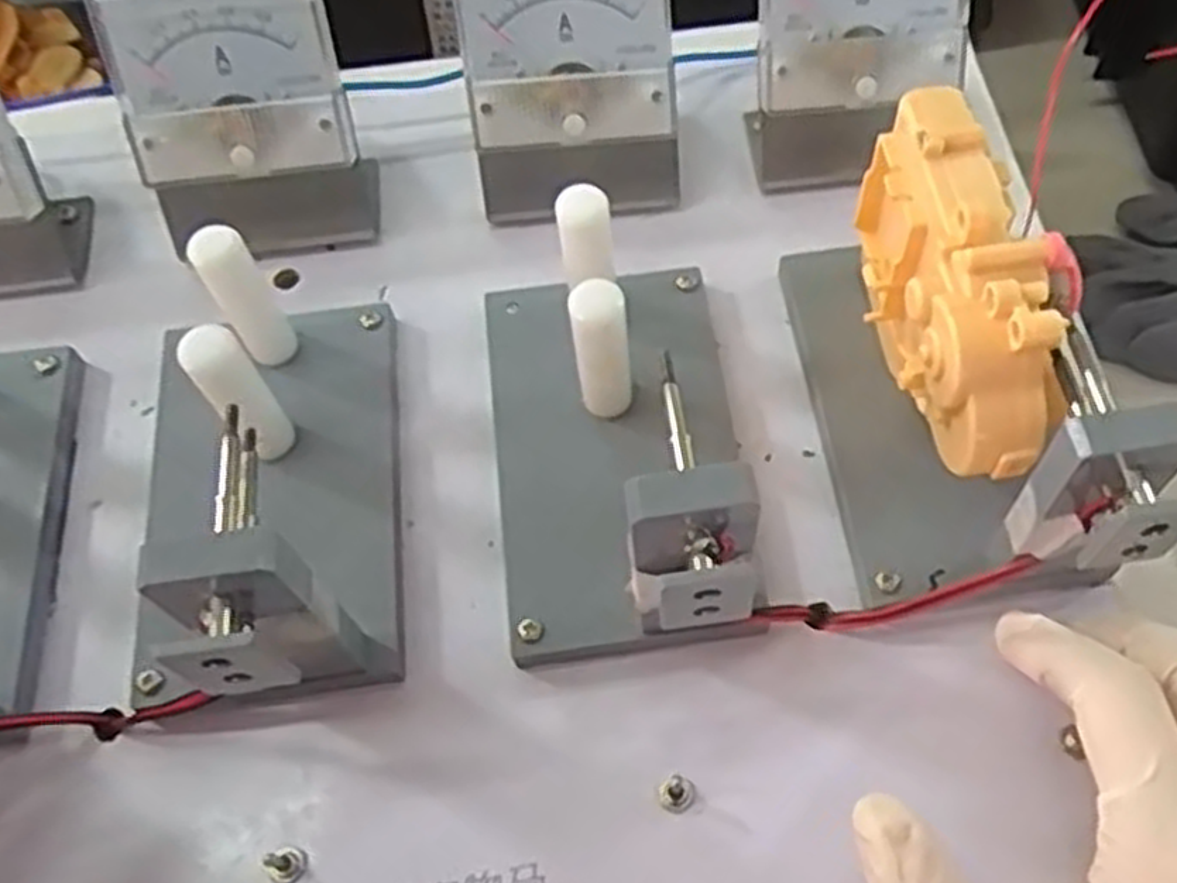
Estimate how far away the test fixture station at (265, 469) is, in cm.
26.4
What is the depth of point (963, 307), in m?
0.255
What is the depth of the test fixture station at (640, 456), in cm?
27.2
